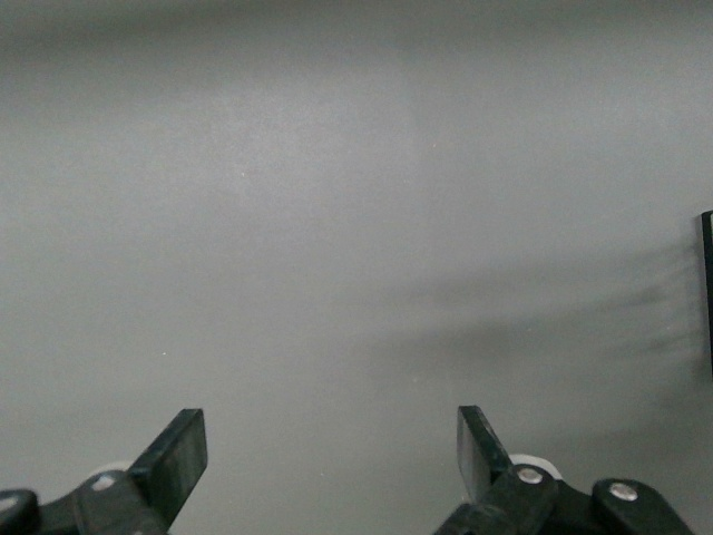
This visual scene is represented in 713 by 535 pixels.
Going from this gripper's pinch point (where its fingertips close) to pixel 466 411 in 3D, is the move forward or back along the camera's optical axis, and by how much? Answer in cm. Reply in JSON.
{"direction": "back", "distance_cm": 1.9}

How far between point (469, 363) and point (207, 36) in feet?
1.650

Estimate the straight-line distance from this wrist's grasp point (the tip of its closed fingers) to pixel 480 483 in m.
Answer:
0.062

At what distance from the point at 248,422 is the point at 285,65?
1.477ft

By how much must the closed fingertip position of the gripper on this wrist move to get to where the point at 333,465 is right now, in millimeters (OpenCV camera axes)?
(-25, 199, 417)

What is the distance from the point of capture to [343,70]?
494mm

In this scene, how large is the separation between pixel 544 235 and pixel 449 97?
199 millimetres

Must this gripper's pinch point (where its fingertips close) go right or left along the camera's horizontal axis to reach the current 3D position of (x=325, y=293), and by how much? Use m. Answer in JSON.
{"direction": "left", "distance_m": 0.032}

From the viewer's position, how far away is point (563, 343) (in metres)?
0.546

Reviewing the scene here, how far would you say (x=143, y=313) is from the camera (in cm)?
54.9

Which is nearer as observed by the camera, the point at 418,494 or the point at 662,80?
the point at 662,80

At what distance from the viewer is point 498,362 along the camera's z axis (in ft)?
1.810

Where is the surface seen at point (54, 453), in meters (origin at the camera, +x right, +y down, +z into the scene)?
(-0.419, 0.248, 0.587)

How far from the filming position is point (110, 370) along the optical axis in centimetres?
56.4

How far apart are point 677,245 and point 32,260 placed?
800mm

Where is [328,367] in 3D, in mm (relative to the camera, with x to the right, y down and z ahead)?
(-41, 122, 557)

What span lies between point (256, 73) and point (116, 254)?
282mm

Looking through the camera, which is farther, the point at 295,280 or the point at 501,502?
the point at 295,280

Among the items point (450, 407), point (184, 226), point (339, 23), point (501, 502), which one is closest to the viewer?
point (501, 502)

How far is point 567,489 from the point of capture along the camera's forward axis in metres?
0.106

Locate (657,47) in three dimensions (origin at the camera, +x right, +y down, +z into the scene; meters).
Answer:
(0.335, -0.253, 0.482)

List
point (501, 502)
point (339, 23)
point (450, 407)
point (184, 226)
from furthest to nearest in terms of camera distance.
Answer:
point (450, 407) > point (184, 226) > point (339, 23) > point (501, 502)

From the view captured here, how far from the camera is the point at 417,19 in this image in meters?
0.483

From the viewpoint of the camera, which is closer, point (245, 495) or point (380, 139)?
point (380, 139)

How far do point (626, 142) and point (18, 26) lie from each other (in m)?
0.713

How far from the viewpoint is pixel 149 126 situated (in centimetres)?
50.8

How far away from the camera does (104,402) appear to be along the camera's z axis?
0.572 metres
